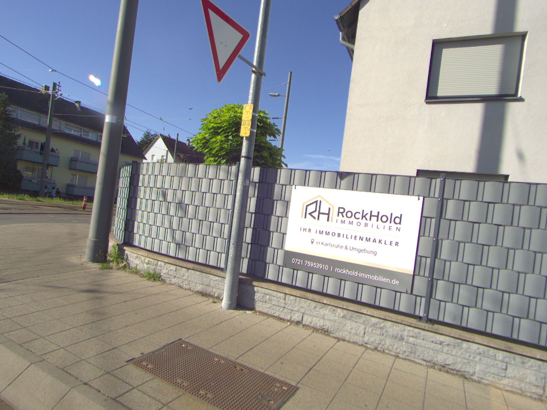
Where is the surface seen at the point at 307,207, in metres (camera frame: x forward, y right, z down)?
(4.18, 0.41, 0.03)

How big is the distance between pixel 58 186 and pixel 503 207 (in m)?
42.7

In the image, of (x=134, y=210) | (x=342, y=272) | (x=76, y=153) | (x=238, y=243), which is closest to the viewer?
(x=342, y=272)

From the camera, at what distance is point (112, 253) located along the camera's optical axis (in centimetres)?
639

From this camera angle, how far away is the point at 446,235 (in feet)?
11.6

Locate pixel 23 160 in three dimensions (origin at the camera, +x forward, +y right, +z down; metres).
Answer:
(31.87, -24.56, -4.22)

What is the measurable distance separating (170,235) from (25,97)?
138ft

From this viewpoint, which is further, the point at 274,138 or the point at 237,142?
the point at 274,138

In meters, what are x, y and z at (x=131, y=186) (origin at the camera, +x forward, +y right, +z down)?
(6.00, -2.59, -0.33)

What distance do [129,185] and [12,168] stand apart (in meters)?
29.6

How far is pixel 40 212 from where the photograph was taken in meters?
15.5

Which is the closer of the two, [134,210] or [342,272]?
[342,272]

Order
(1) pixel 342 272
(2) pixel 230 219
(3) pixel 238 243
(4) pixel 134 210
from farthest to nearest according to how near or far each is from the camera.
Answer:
(4) pixel 134 210, (2) pixel 230 219, (3) pixel 238 243, (1) pixel 342 272

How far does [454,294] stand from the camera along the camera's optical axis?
3467mm

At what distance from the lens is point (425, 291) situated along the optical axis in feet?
11.6

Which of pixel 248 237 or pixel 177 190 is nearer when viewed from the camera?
pixel 248 237

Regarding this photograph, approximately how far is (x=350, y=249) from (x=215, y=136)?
4.73 metres

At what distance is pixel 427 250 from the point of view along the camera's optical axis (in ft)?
11.8

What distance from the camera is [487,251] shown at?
11.0 ft

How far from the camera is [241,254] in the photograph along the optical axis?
14.3 ft

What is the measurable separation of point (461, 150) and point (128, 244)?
7248 millimetres

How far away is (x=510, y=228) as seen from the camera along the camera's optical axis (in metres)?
3.31

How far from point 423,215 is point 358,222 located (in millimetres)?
679
